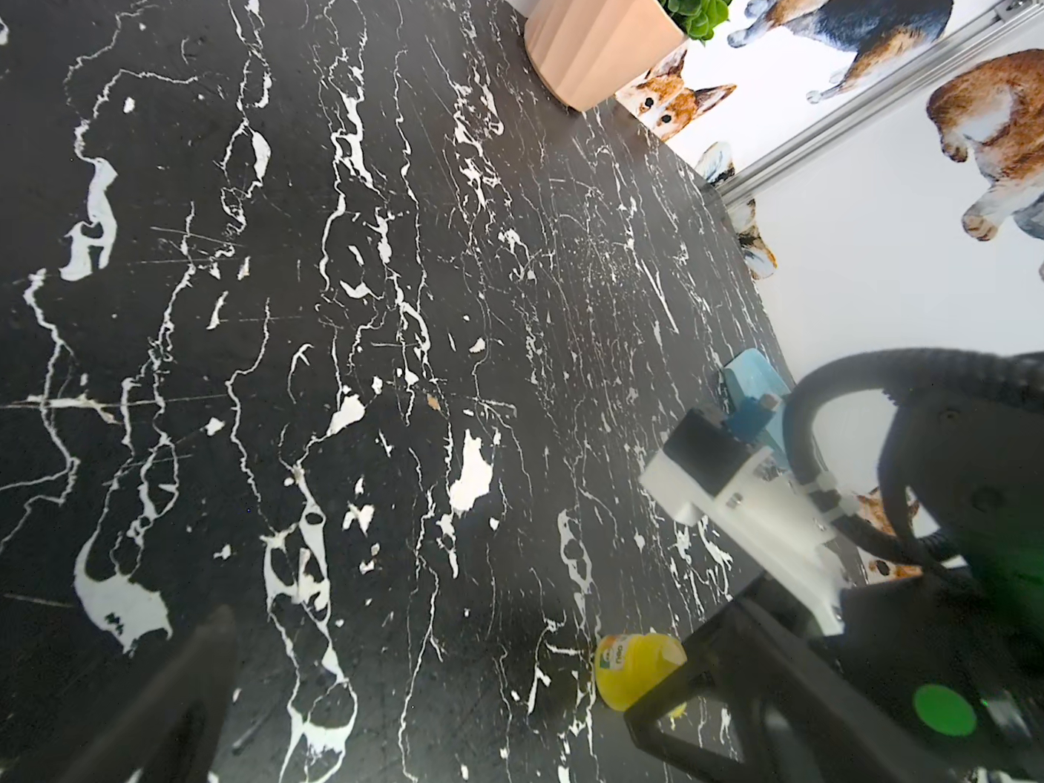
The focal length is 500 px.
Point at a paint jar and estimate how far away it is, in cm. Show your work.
Pixel: (638, 660)
Opposite edges: (597, 688), (664, 634)
Size in pixels = sqrt((664 - 597)^2 + (688 - 634)^2) = 86 px
Actual size: about 4.3 cm
Depth = focal length * actual size / size in pixels = 500 * 4.3 / 86 = 25.0 cm
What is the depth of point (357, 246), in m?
0.263
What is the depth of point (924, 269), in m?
0.665
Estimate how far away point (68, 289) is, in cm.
16.9
